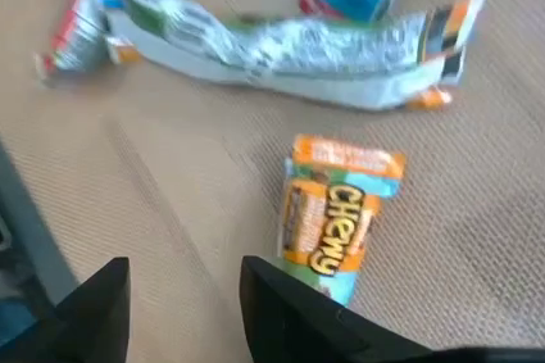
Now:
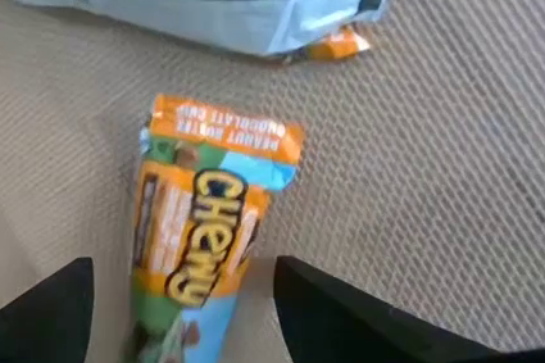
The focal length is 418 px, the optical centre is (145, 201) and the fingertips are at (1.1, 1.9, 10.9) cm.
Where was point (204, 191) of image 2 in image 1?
[334, 198]
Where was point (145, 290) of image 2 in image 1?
[293, 264]
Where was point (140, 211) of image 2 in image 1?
[288, 211]
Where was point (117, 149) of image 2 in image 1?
[263, 172]
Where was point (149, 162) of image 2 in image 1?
[294, 179]
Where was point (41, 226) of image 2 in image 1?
[206, 224]
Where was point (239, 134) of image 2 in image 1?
[357, 160]
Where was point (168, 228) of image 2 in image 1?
[309, 223]
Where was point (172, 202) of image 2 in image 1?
[311, 205]
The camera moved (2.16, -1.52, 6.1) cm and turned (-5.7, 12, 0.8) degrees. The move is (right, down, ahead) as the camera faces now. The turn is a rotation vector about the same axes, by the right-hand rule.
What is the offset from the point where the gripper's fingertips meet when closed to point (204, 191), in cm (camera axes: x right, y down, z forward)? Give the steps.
In image 1: (334, 198)
Lens distortion: small
Without the rotation = (334, 198) rotated by (5.7, -12, -0.8) degrees = (237, 156)
Parallax in y = 156 - 191 = -35 px
Pixels from centre = 156 - 201 = -45 px
Depth = (focal length * move down - pixels from centre * move ahead) / parallax = (418 * (-1.52) - (-45) * 6.1) / (-35) = (-635.36 - (-274.5)) / (-35) = -360.86 / (-35) = 10.3 cm
Right of the camera = (x - centre x) * depth / focal length = (204 - 145) * 10.3 / 418 = 1.5 cm
Down from the camera = (y - centre y) * depth / focal length = (191 - 201) * 10.3 / 418 = -0.2 cm
From the fingertips = (right, down, depth) - fingertips = (1.5, -0.2, 10.3) - (1.1, 1.9, 10.9) = (0.4, -2.1, -0.6) cm
Between the fingers? no
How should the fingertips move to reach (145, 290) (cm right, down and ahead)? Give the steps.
In image 1: (293, 264)
Lens distortion: small
Without the rotation = (293, 264) rotated by (5.7, -12, -0.8) degrees = (200, 218)
Parallax in y = 218 - 290 = -72 px
Pixels from centre = 218 - 201 = 17 px
Depth = (focal length * move down - pixels from centre * move ahead) / parallax = (418 * (-1.52) - 17 * 6.1) / (-72) = (-635.36 - 103.7) / (-72) = -739.06 / (-72) = 10.3 cm
Right of the camera = (x - centre x) * depth / focal length = (145 - 145) * 10.3 / 418 = 0.0 cm
Down from the camera = (y - centre y) * depth / focal length = (290 - 201) * 10.3 / 418 = 2.2 cm
From the fingertips = (right, down, depth) - fingertips = (0.0, 2.2, 10.3) - (1.1, 1.9, 10.9) = (-1.1, 0.3, -0.6) cm
Between the fingers? yes
